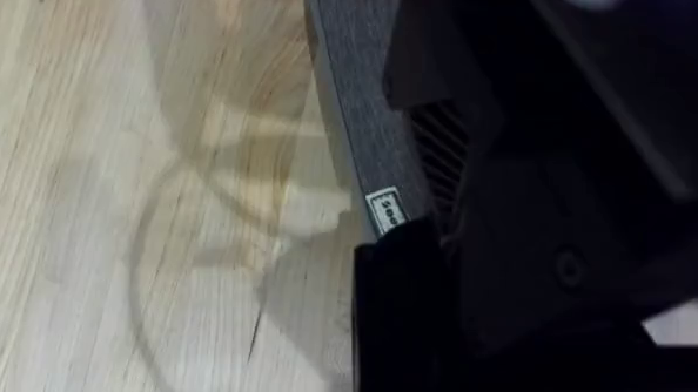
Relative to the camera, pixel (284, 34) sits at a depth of 27.2 cm.
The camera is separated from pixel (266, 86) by 26.9 cm.
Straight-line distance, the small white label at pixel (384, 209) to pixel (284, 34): 13.5 cm.
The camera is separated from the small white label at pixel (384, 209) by 22.1 cm.
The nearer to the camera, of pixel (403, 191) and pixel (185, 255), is pixel (403, 191).
